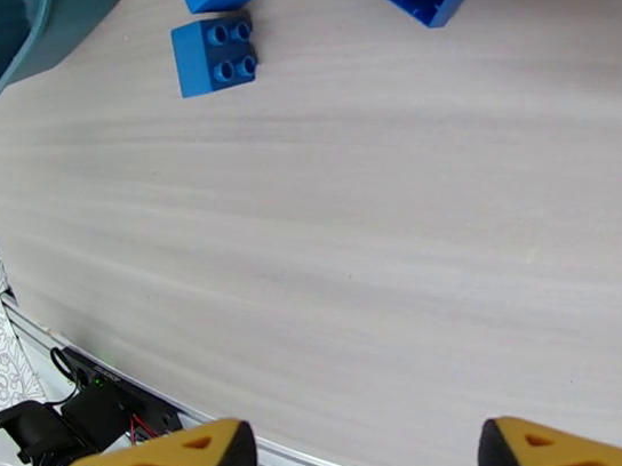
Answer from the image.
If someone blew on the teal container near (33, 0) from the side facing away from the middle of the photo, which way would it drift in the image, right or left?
right

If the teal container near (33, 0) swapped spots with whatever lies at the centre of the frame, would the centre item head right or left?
left

